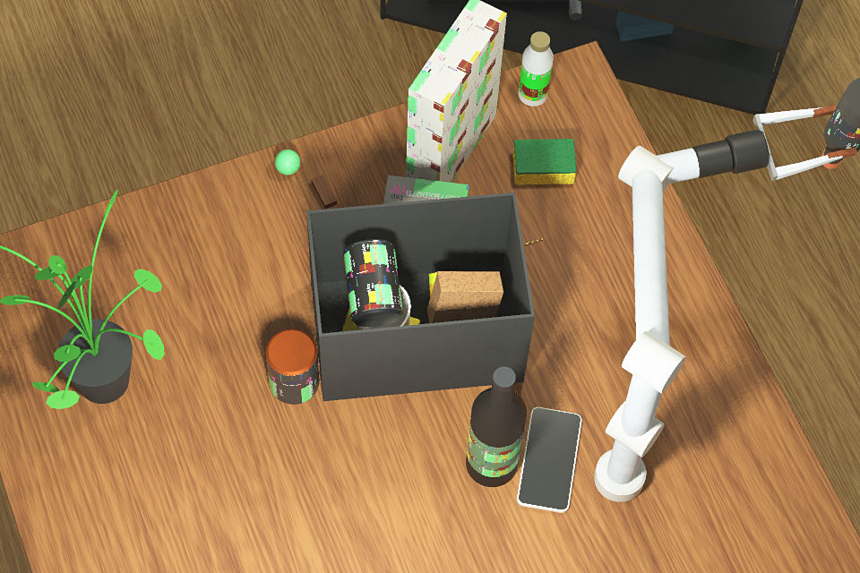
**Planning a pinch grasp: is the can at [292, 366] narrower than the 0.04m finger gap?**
Nope

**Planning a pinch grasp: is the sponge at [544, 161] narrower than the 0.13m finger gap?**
Yep

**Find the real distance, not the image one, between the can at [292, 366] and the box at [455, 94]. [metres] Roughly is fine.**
0.5m

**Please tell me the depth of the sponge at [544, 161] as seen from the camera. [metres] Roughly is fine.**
2.9m

